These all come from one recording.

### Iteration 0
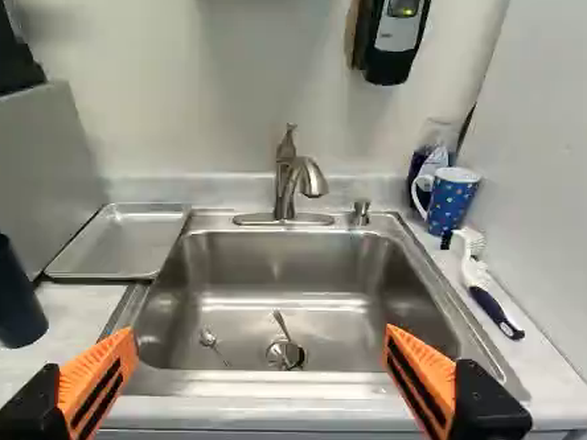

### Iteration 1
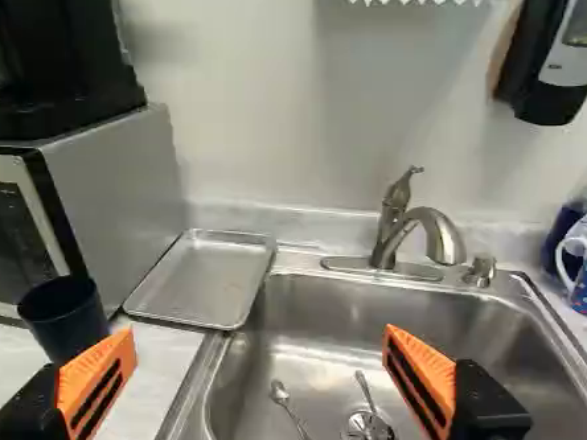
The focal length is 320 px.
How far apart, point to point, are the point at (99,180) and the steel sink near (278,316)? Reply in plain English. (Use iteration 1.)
The distance is about 435 mm.

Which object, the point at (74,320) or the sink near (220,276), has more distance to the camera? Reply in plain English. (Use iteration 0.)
I'd go with the sink near (220,276).

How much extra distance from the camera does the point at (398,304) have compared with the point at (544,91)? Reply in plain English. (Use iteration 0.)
Looks like 100 mm.

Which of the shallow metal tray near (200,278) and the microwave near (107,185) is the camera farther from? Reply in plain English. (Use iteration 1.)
Looks like the shallow metal tray.

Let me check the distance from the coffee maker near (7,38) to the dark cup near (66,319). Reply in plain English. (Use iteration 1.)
Best guess: 360 mm.

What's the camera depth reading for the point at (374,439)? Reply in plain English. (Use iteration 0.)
I'd estimate 397 mm.

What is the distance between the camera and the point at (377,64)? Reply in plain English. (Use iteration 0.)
Its depth is about 664 mm.

